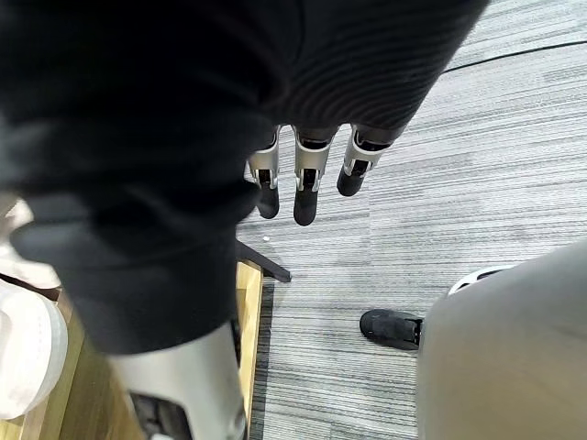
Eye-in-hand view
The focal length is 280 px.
> How far does the camera sit from the point at <83, 192>? Give it in cm. Digits only.
4.5
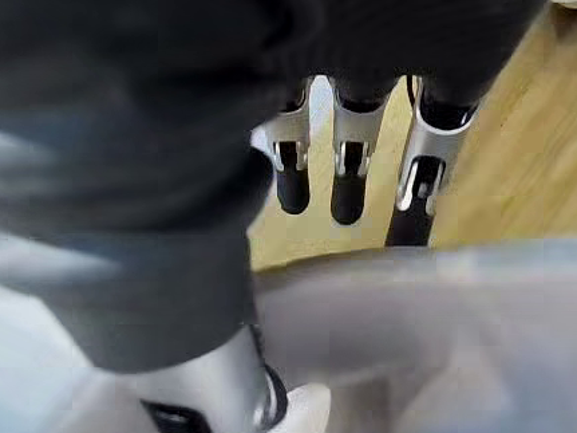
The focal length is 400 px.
> How far does the camera sit from the point at <244, 346>? Give it in cm. Digits only.
6.8
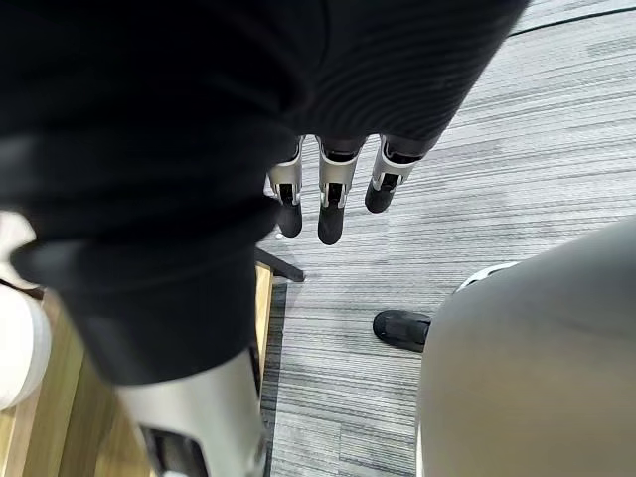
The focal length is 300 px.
> How far does the camera sit from the point at <43, 327>? Give it in cm. Digits only.
23.0
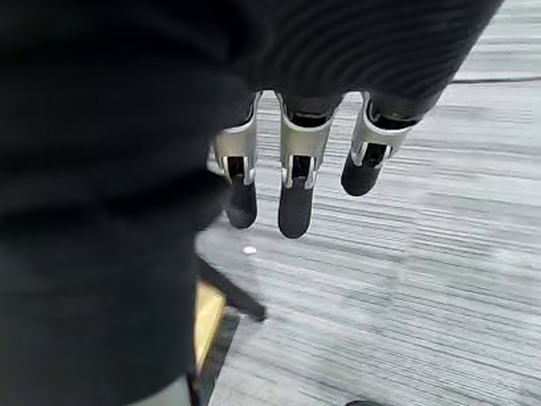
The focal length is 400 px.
> How far does the camera sit from the point at <123, 348>? Give it in cm. Digits only.
5.2
